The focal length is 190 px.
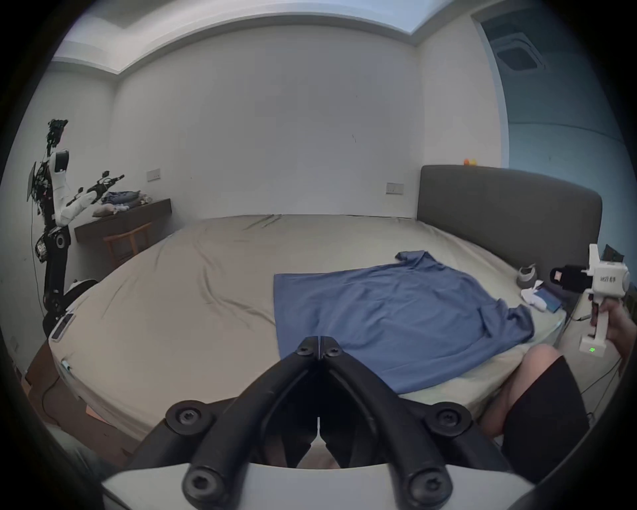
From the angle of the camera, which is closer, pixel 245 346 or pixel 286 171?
pixel 245 346

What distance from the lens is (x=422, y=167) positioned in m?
1.382

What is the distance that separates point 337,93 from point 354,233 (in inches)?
45.79

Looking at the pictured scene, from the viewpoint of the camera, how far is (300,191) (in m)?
1.425

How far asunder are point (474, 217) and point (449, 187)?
0.323 m

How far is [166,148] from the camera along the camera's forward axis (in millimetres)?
1104

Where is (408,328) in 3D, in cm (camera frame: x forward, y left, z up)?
(37.7, -20.4, -16.4)

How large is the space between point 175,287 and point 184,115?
1.533 meters

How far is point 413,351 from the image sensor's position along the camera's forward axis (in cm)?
31.3

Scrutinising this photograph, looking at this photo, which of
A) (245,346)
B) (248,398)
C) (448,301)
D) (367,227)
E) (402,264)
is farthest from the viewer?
(367,227)

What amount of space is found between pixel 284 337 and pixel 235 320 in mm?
131

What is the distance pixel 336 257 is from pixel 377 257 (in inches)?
6.72

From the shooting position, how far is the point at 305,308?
44.6 cm

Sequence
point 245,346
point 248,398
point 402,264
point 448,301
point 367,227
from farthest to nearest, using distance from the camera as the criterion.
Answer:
point 367,227 > point 402,264 > point 448,301 > point 245,346 > point 248,398

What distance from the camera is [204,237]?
3.131 ft

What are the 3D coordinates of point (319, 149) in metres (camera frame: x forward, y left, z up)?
(1.312, -0.007, 0.817)

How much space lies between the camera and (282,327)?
385 millimetres

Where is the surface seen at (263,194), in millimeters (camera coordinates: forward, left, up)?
(1398, 435, 487)

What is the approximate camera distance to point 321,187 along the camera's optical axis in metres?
1.432

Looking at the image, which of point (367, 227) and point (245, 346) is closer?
point (245, 346)

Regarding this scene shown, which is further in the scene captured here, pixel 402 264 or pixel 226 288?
pixel 402 264

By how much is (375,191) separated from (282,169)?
77.2 cm

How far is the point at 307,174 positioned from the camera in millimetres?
1379
